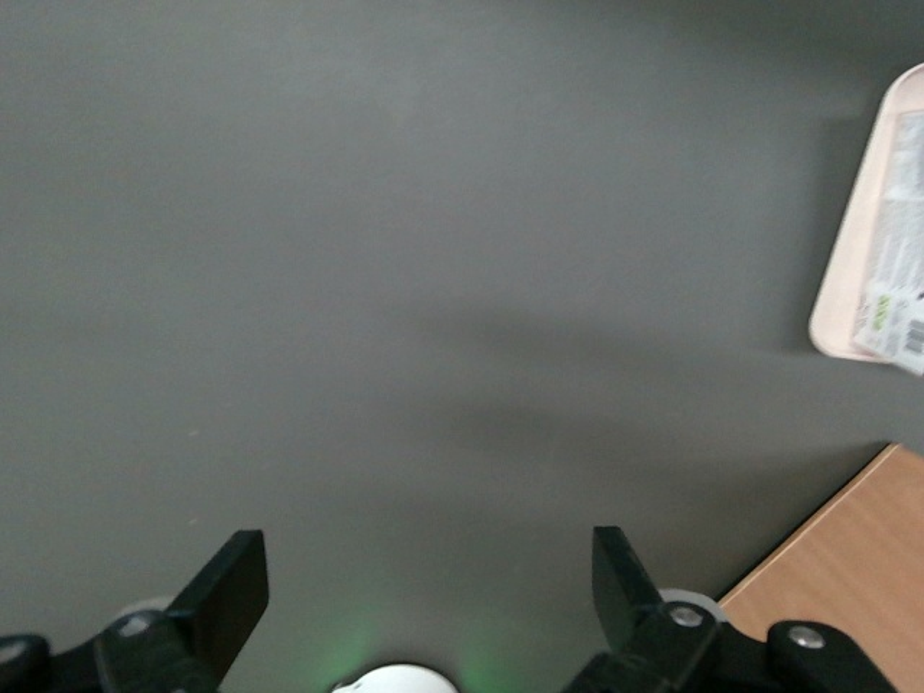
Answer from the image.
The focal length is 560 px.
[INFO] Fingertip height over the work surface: 399 mm
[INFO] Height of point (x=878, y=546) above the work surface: 86 mm
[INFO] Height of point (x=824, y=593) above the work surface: 87 mm
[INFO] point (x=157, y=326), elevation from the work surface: 0 mm
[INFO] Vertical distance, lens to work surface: 538 mm
